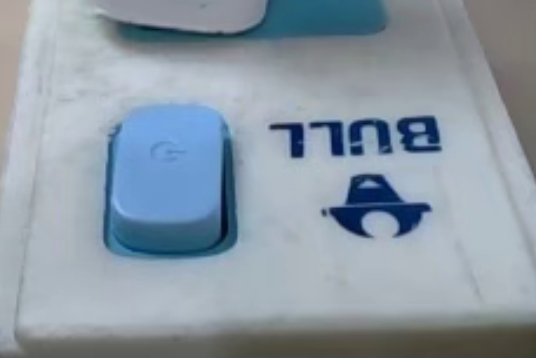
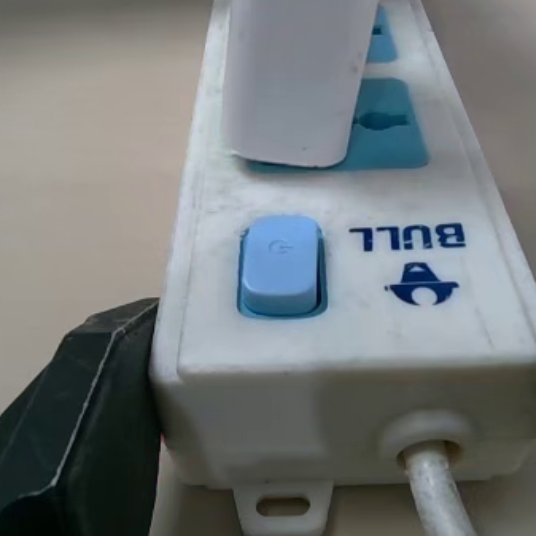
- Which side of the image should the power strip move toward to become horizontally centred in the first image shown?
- left
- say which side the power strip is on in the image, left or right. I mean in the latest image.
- right
